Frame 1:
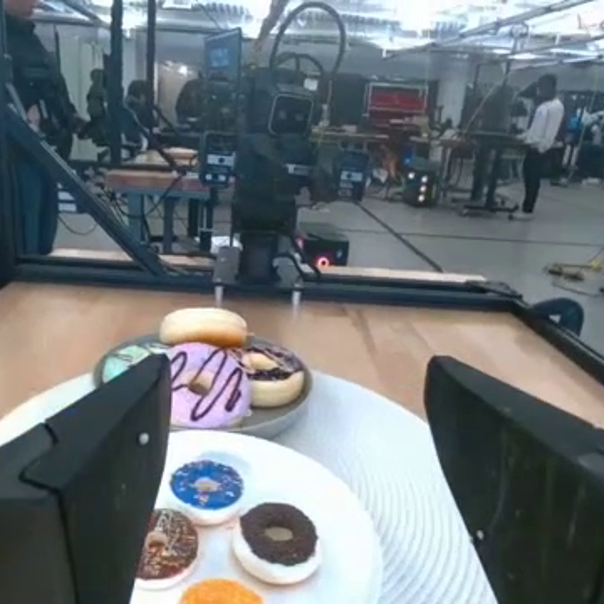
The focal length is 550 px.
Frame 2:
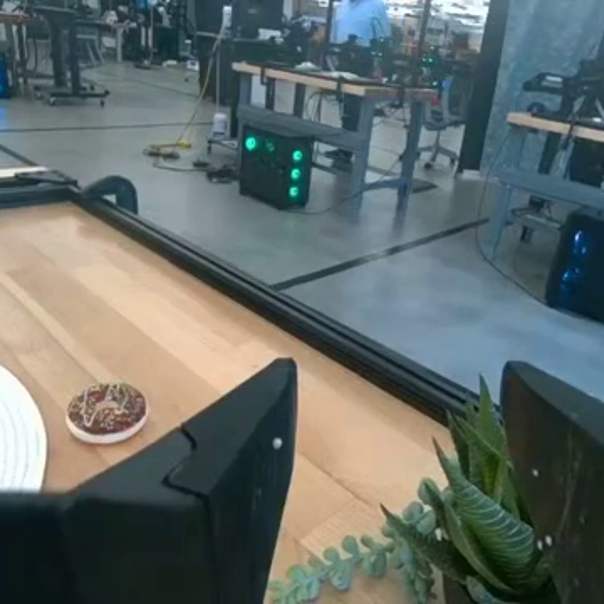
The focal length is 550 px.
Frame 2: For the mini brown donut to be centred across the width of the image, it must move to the right.
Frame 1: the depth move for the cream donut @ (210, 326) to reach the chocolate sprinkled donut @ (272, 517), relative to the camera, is closer
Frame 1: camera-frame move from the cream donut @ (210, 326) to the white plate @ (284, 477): 0.057 meters to the right, 0.096 meters down and 0.128 meters back
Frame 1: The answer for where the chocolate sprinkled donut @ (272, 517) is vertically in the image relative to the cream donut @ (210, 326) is down.
